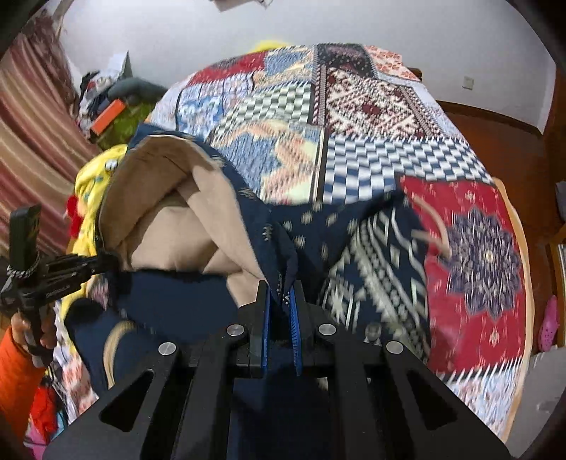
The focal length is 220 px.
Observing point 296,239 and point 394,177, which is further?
point 394,177

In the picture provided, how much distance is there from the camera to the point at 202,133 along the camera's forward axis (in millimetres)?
465

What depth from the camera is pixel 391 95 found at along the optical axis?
0.326m

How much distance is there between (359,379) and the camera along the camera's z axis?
0.051 meters

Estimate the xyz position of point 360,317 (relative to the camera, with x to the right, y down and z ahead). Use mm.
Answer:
(57, 58, 134)

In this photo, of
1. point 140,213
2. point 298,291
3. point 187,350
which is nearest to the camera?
point 187,350

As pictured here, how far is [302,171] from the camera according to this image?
0.239 m

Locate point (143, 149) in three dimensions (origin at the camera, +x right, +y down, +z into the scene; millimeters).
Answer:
(-119, -75, 158)

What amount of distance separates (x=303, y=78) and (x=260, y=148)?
20.9 centimetres

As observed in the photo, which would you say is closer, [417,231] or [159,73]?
[417,231]

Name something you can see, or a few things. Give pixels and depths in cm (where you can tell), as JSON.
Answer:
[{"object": "striped curtain", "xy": [32, 134]}, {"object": "orange sleeve", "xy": [18, 381]}, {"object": "patchwork quilt", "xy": [371, 105], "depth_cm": 31.5}]

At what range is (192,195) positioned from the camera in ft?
0.594

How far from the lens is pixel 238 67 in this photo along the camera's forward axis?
18.28 inches

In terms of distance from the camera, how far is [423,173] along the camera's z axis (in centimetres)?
20.9

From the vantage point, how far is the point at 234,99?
1.475 ft

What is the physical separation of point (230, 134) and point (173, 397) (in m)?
0.335

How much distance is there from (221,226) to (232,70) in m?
0.541

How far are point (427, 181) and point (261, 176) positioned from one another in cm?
19.5
